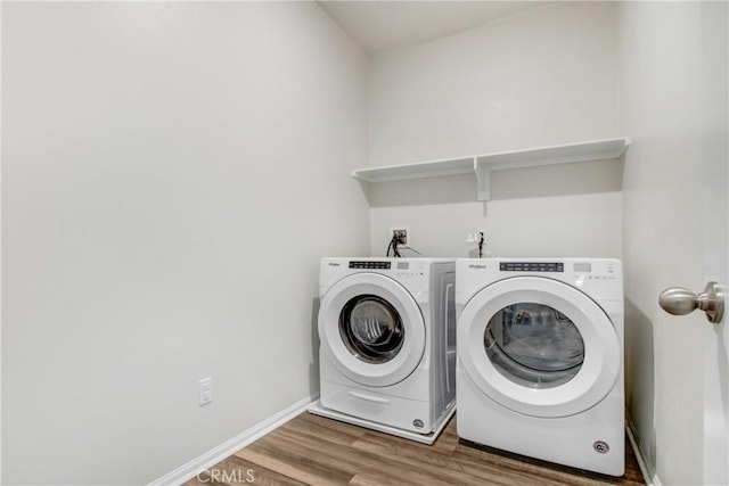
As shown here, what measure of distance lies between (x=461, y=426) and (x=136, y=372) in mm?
1289

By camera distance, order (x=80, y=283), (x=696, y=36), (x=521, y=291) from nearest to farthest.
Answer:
1. (x=696, y=36)
2. (x=80, y=283)
3. (x=521, y=291)

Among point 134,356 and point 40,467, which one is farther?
point 134,356

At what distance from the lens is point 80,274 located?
1.13 metres

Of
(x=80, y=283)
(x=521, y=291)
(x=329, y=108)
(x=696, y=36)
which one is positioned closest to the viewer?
(x=696, y=36)

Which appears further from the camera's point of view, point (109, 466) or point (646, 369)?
point (646, 369)

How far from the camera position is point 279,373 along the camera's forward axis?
1865mm

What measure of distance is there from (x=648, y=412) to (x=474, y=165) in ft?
4.67

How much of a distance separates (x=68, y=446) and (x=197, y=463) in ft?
1.60

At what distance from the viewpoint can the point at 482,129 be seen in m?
2.40

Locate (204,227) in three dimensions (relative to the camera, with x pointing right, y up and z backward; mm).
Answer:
(-643, 64, -1507)

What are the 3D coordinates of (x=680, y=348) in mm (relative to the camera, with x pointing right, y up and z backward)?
(884, -296, -1049)

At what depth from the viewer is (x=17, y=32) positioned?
101cm

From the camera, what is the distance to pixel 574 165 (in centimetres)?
217

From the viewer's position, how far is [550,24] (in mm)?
2234

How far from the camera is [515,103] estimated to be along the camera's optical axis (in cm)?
232

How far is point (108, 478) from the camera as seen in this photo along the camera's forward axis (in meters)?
1.19

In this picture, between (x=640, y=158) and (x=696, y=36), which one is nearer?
(x=696, y=36)

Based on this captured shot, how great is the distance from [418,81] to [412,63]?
144 mm

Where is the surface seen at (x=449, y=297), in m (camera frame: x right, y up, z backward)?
(0.43, -0.28, -1.89)

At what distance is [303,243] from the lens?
2043 millimetres

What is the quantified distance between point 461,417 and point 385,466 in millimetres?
383

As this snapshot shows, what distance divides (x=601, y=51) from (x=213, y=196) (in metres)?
2.23
